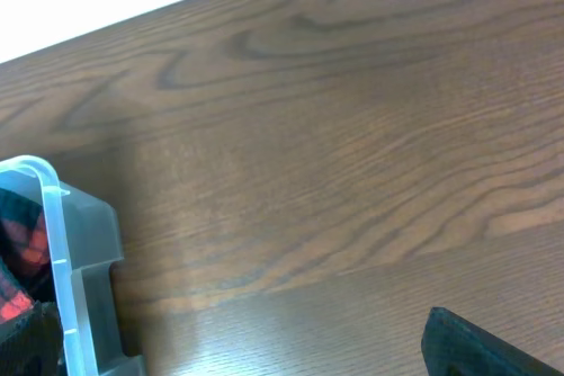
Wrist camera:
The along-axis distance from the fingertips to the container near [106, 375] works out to 5.2 inches.
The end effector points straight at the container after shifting 4.3 inches to the left and 6.9 inches down.
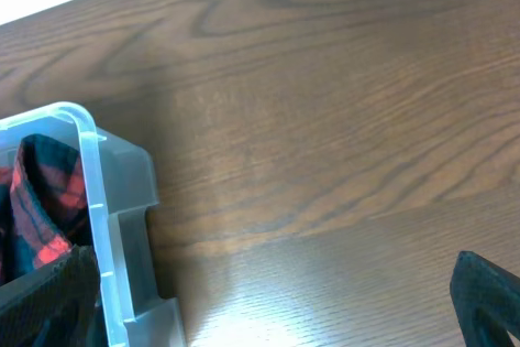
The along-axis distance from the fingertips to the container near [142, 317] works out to 5.3 inches.
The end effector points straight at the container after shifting 4.3 inches to the left and 6.9 inches down.
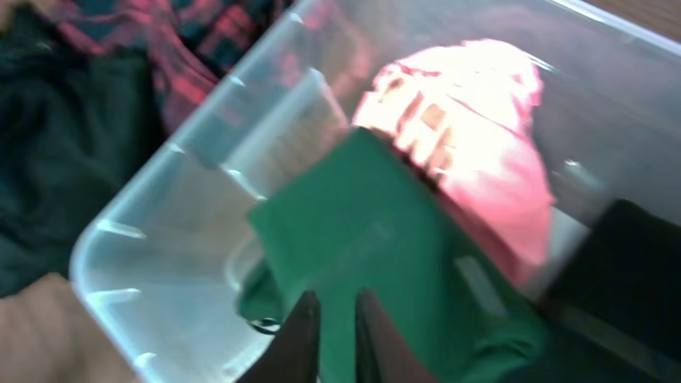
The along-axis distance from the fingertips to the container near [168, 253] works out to 4.3 inches.
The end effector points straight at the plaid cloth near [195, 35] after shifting 5.0 inches to the left and 2.7 inches up.
